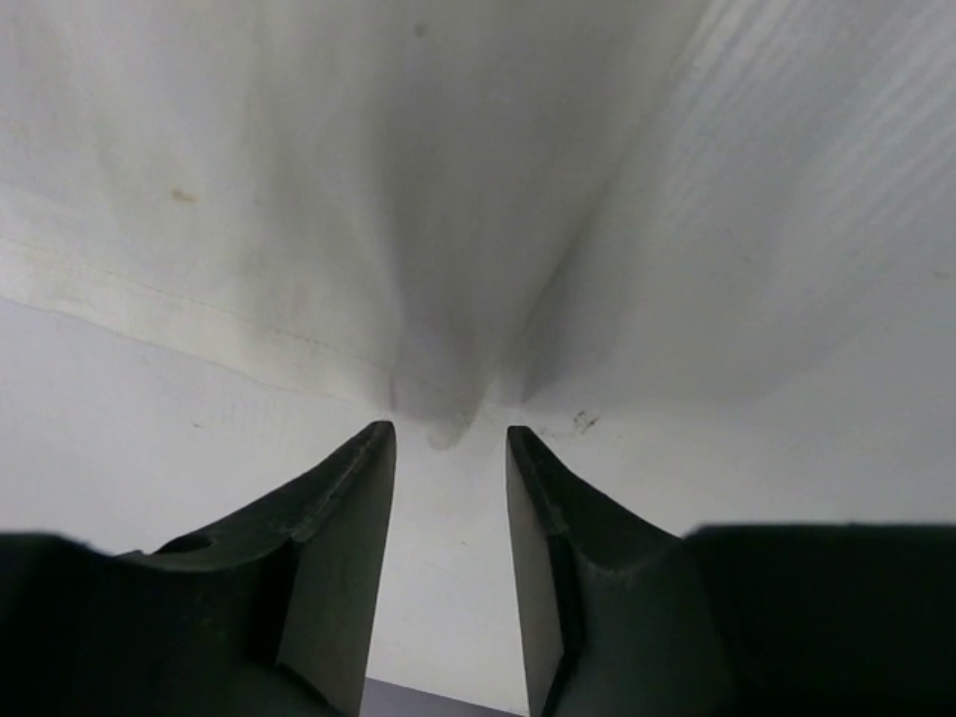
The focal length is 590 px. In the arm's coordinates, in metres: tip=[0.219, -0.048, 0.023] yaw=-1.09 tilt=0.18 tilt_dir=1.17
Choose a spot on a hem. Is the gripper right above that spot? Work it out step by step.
Hem: at (441, 424)
Spot straight below the gripper: (456, 401)
Gap right in the image ~ -0.005 m
Gap up in the image ~ -0.011 m
Image right, in the arm's axes = (cos(yaw), sin(yaw)) = (cos(-1.09), sin(-1.09)) = (0.462, -0.887)
Image up, in the arm's axes = (-sin(yaw), cos(yaw)) = (0.887, 0.462)
Move = gap right * image right + gap up * image up = -0.005 * (0.462, -0.887) + (-0.011) * (0.887, 0.462) = (-0.012, -0.001) m
Goal = tip + move = (0.219, -0.048) + (-0.012, -0.001) = (0.207, -0.049) m
Distance to move = sqrt((-0.012)**2 + (-0.001)**2) = 0.012 m
Lined up (within 0.02 m)? 0.012 < 0.02, so yes
